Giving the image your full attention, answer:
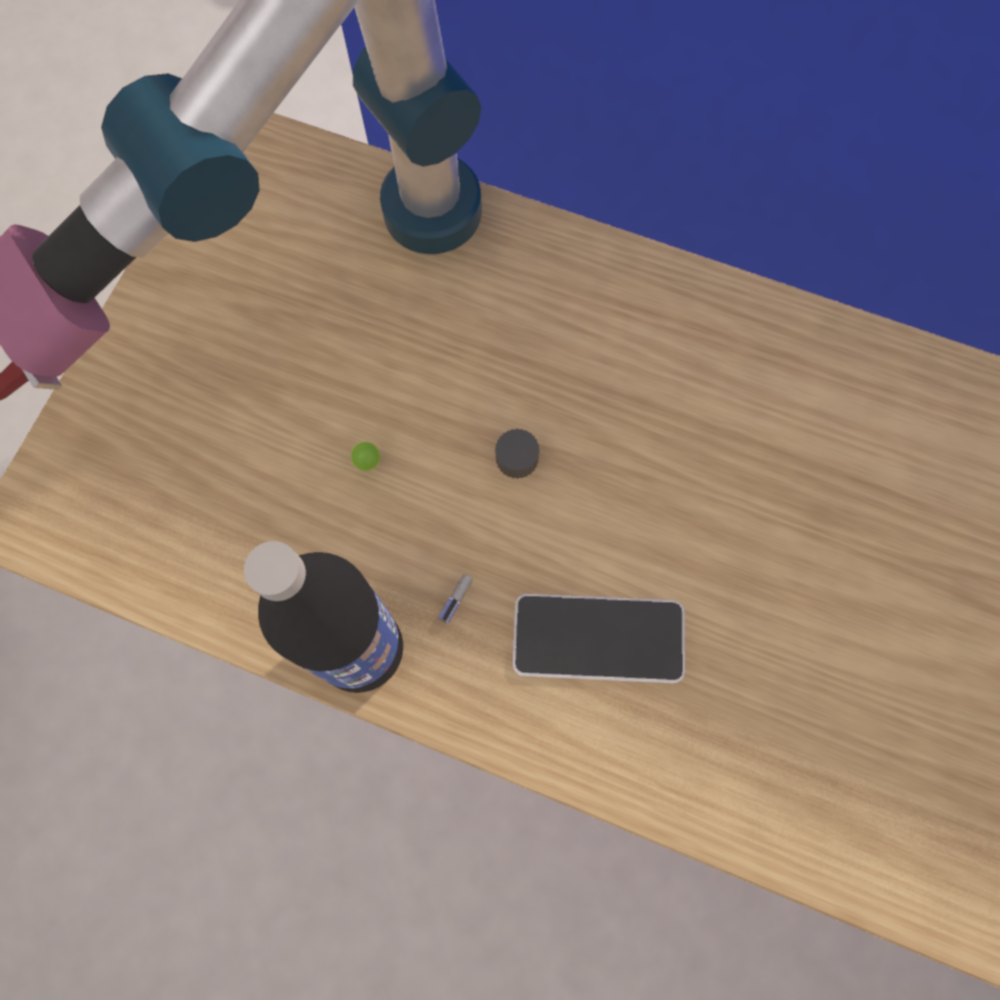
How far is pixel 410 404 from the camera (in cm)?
85.6

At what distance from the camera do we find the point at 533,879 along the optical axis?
1.608 metres

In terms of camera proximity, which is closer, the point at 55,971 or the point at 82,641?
the point at 55,971

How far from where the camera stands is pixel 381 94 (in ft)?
2.422

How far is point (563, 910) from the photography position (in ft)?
5.226

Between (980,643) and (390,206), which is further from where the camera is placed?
(390,206)

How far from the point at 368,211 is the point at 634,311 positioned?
0.284m

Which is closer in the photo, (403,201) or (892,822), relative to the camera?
(892,822)

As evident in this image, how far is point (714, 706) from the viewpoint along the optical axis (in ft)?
2.528

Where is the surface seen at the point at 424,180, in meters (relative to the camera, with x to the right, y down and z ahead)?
(-0.068, -0.286, 0.822)

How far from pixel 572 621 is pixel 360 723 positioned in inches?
39.73

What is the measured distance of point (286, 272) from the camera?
900 millimetres

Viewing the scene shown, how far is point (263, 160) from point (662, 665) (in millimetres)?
638

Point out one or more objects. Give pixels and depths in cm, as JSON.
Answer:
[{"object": "cap", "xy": [517, 453], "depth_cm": 81.5}, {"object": "ball", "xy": [365, 456], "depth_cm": 81.4}]

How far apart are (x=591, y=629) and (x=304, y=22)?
1.647ft

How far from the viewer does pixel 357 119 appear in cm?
209.3

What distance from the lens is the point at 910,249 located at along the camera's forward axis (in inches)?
44.97

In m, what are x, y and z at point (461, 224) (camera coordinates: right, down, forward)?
(-0.037, -0.262, 0.875)
